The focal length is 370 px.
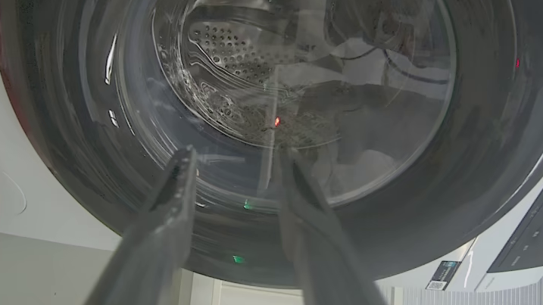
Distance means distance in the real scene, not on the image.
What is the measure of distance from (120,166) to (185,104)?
0.100 meters

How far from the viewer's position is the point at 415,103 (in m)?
0.355

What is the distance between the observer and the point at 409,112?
1.192ft

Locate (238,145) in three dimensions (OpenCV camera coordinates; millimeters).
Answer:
(-39, -9, 448)

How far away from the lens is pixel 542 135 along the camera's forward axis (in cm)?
31.5

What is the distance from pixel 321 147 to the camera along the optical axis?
43.0 cm

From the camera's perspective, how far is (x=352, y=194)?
418 mm

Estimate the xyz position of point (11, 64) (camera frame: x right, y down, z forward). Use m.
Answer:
(-0.239, -0.081, 0.319)

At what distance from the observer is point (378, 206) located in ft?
1.332

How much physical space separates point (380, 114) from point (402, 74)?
49mm

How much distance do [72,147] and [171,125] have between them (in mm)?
108

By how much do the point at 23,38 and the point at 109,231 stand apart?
313 millimetres

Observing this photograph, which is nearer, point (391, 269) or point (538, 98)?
point (538, 98)

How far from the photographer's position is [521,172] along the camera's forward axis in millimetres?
336

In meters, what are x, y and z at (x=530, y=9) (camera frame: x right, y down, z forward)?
(0.186, -0.103, 0.268)

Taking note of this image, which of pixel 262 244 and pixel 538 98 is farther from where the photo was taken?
pixel 262 244

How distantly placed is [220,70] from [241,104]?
0.046 metres

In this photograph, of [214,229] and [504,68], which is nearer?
[504,68]

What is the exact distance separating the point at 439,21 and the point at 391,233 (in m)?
0.220

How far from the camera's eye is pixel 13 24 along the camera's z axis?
30.0 centimetres

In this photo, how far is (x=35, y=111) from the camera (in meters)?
0.348
